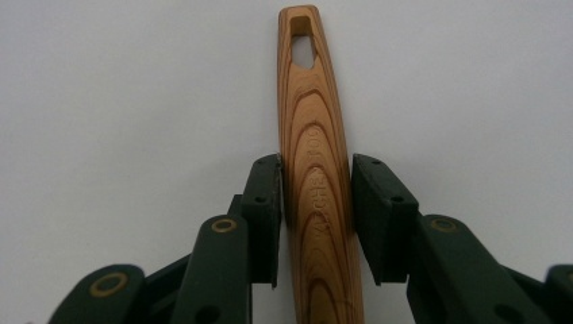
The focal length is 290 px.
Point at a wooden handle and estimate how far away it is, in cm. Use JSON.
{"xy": [318, 162], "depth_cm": 8.9}
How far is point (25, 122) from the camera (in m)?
0.123
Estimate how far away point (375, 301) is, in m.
0.095
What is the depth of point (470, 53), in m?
0.111
